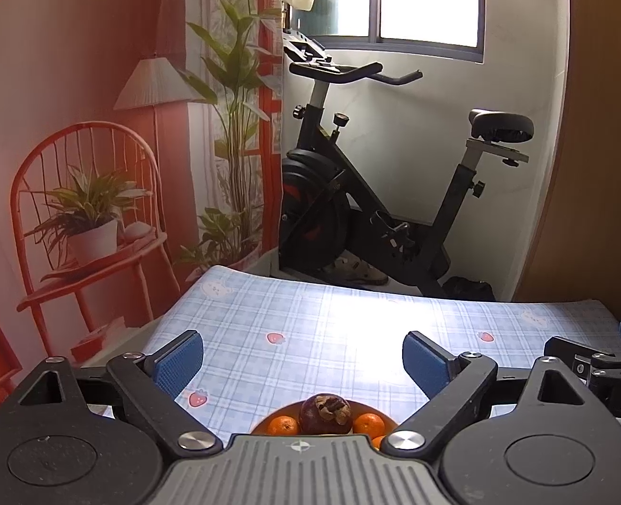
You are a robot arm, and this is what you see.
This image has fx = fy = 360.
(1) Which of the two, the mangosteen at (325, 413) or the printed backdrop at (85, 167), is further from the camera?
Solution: That would be the printed backdrop.
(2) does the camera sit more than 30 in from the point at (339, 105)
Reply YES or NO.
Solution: YES
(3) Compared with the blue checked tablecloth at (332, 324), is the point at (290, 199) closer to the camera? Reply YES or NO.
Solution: NO
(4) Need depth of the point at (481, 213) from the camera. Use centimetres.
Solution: Estimated at 130.0 cm.
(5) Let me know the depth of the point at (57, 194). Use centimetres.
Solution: About 62.7 cm.
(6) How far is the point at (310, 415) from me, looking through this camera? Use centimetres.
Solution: Its depth is about 35.8 cm.
